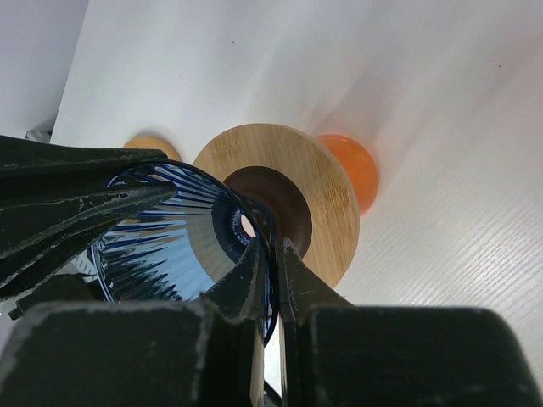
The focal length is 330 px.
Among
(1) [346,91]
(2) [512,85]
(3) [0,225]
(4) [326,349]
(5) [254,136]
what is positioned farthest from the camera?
(1) [346,91]

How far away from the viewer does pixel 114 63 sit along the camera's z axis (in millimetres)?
421

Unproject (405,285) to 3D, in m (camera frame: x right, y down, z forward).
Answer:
(0.124, 0.075, 0.313)

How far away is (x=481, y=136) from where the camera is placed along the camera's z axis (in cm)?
26.3

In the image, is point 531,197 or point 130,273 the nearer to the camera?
point 130,273

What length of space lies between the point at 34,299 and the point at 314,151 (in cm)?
35.1

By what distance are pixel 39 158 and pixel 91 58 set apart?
413 mm

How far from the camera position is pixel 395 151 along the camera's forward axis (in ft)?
0.96

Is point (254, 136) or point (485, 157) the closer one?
point (254, 136)

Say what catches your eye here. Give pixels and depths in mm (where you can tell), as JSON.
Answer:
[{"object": "wooden ring", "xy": [327, 199]}, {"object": "dripper", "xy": [170, 229], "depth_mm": 173}]

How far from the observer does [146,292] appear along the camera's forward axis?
0.551ft

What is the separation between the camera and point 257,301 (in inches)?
3.13

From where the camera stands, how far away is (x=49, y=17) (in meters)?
0.43

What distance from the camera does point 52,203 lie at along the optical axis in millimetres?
107

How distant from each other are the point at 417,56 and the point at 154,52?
0.29 m

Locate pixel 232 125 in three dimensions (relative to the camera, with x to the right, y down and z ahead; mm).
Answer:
(-47, -87, 363)

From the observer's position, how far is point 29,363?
30 mm

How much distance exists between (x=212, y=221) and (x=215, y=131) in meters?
0.21
